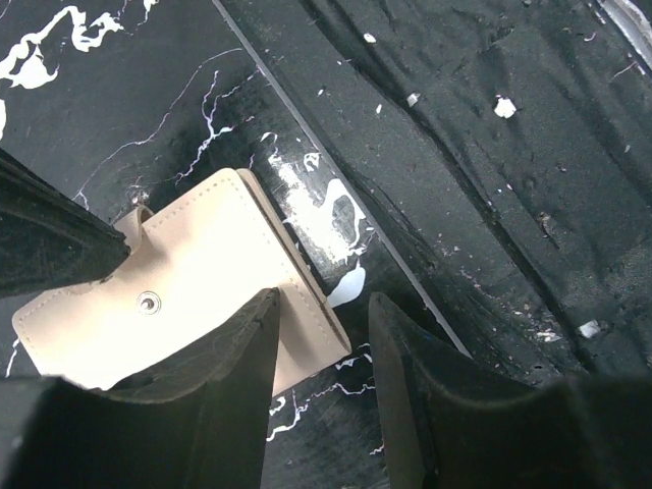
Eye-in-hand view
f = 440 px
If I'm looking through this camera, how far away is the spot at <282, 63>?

16.2 cm

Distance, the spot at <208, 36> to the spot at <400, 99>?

7.6 cm

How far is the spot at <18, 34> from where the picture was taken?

18.4 cm

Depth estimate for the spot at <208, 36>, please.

16.5 cm

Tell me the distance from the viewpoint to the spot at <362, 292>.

15.7 cm

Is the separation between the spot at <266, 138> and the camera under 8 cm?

No

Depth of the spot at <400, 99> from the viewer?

15.4 cm

